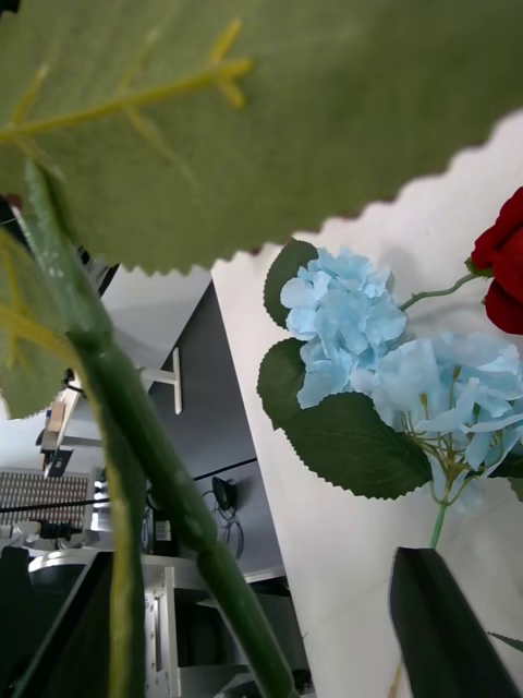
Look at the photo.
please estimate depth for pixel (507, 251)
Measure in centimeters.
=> 26.4 centimeters
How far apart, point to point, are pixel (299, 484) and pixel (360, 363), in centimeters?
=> 18.4 centimeters
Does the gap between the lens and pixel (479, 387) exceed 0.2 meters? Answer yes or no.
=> yes
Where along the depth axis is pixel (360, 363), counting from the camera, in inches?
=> 15.5 inches
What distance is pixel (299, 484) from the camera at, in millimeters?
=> 498 millimeters
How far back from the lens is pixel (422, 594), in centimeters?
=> 9.1 centimeters
